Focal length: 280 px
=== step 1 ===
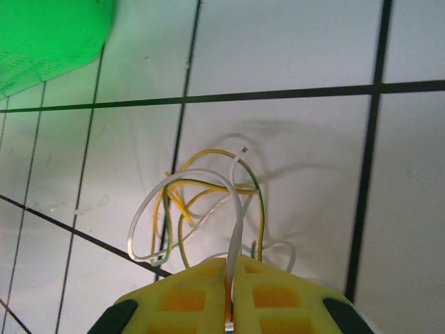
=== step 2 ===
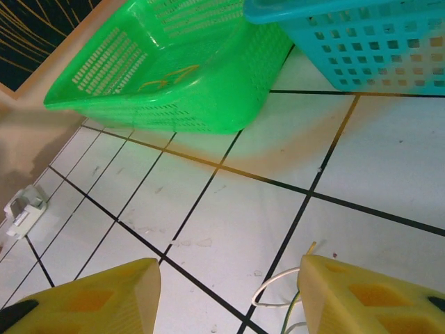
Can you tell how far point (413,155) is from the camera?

Maybe 18.2 centimeters.

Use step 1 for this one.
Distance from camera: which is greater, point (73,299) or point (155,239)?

It would be point (73,299).

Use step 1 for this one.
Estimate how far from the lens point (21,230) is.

Estimated at 27.3 centimeters.

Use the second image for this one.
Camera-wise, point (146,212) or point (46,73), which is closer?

Going with point (146,212).

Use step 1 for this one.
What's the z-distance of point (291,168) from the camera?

11.9 centimeters.

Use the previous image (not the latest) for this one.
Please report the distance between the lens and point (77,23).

Approximately 18.5 centimeters.

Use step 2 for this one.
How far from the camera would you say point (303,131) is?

Somewhere near 24.2 centimeters.

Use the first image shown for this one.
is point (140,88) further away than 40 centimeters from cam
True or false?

false

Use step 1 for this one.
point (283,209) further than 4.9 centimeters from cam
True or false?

true

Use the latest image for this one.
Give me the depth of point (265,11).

I'd estimate 17.1 centimeters.

